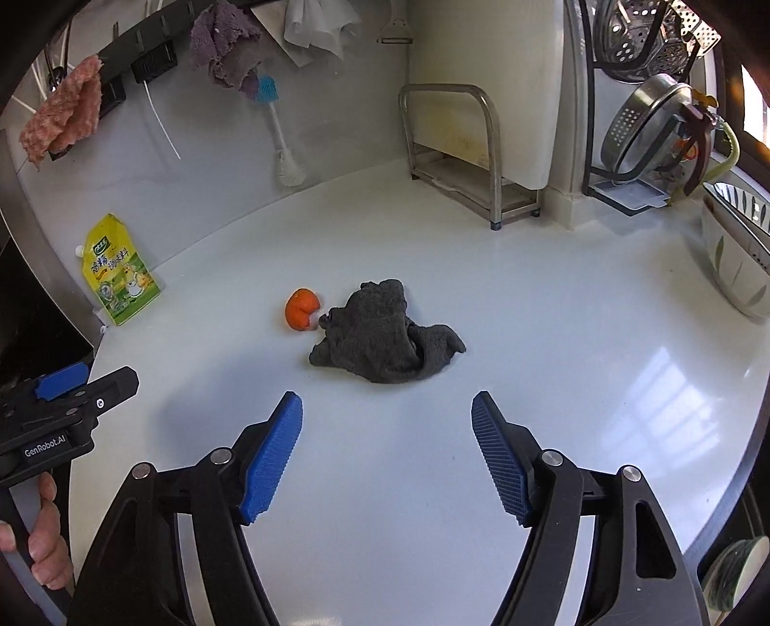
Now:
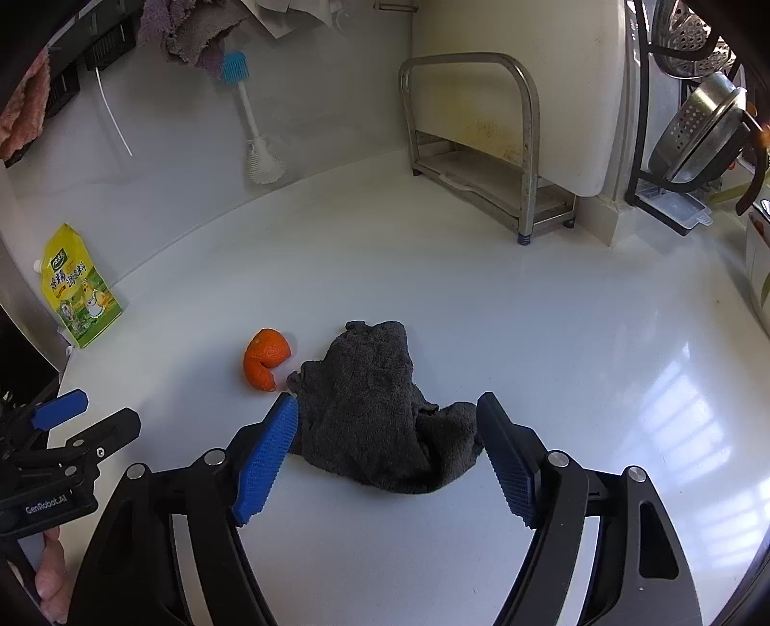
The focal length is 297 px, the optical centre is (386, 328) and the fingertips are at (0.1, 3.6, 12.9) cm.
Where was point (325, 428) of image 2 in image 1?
[347, 340]
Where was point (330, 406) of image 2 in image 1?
[351, 329]
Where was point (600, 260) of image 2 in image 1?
[561, 242]
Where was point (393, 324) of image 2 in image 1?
[394, 281]
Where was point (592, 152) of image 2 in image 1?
[536, 156]
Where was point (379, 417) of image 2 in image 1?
[383, 328]
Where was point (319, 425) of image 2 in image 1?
[343, 340]
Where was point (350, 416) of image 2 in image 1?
[365, 331]
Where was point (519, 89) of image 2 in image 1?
[484, 113]
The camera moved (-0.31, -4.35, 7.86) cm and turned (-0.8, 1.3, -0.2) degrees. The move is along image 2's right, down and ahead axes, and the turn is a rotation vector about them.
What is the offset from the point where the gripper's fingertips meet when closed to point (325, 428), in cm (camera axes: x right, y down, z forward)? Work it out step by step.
In image 1: (347, 340)
Lens distortion: small
Corrected for the turn = (347, 340) rotated by (0.8, -1.3, 0.2) degrees = (340, 336)
Parallax in y = 336 − 428 = -92 px
Pixels from centre = 336 − 328 = 8 px
Depth = (focal length × move down − pixels from centre × move ahead) ÷ parallax = (297 × (-4.35) − 8 × 7.86) ÷ (-92) = (-1291.95 − 62.88) ÷ (-92) = -1354.83 ÷ (-92) = 14.7 cm
Right of the camera ≈ -3.2 cm
Down from the camera ≈ 5.2 cm
Offset = (right, down, depth) − fingertips = (-3.2, 5.2, 14.7) − (0.1, 3.6, 12.9) = (-3.3, 1.6, 1.8) cm
Would the fingertips close on that exact spot? no
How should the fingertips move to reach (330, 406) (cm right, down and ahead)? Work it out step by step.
In image 1: (351, 329)
Lens distortion: small
Corrected for the turn = (351, 329) rotated by (0.8, -1.3, 0.2) degrees = (344, 325)
Parallax in y = 325 − 406 = -81 px
Pixels from centre = 325 − 328 = -3 px
Depth = (focal length × move down − pixels from centre × move ahead) ÷ parallax = (297 × (-4.35) − (-3) × 7.86) ÷ (-81) = (-1291.95 − (-23.58)) ÷ (-81) = -1268.37 ÷ (-81) = 15.7 cm
Right of the camera ≈ -3.1 cm
Down from the camera ≈ 4.2 cm
Offset = (right, down, depth) − fingertips = (-3.1, 4.2, 15.7) − (0.1, 3.6, 12.9) = (-3.2, 0.6, 2.8) cm
Would the fingertips close on that exact spot? no
